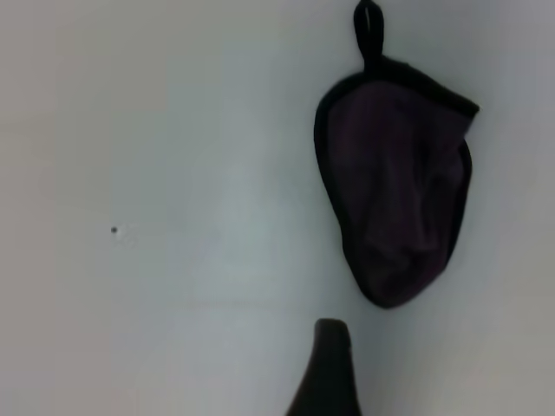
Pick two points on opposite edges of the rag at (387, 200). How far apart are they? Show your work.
Physical size: about 17.5 cm
Edge pixels: (376, 304), (402, 62)
Apparent size = sqrt((402 - 376)^2 + (304 - 62)^2) = 243 px
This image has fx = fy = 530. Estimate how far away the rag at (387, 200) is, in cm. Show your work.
Distance = focal length * physical size / apparent size = 530 * 17.5 / 243 = 38.2 cm
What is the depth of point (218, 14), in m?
0.36
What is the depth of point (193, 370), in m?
0.41
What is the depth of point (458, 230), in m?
0.39
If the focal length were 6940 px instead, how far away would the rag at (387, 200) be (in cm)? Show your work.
Distance = focal length * physical size / apparent size = 6940 * 17.5 / 243 = 499.8 cm
